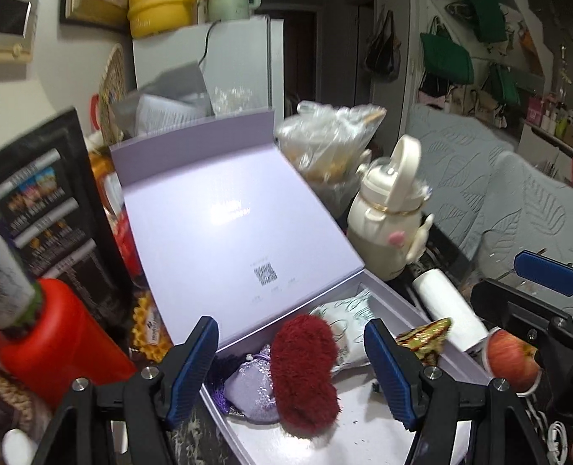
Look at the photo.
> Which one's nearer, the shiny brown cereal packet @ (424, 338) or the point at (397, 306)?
I'd say the shiny brown cereal packet @ (424, 338).
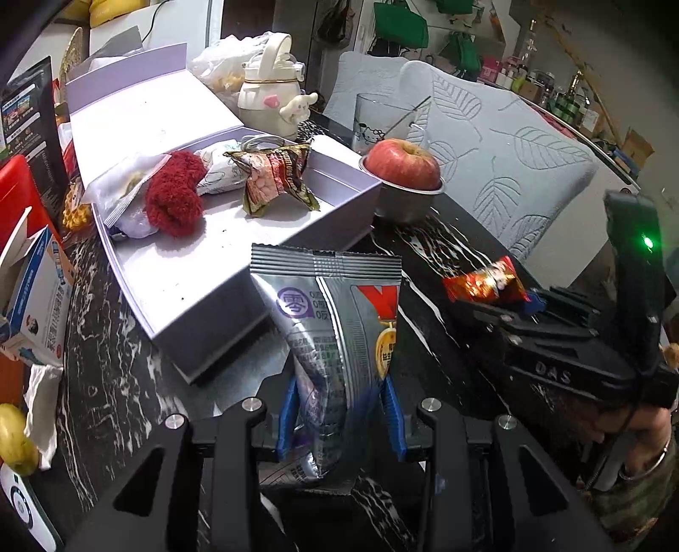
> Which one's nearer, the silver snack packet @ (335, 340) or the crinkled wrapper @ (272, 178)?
I'd say the silver snack packet.
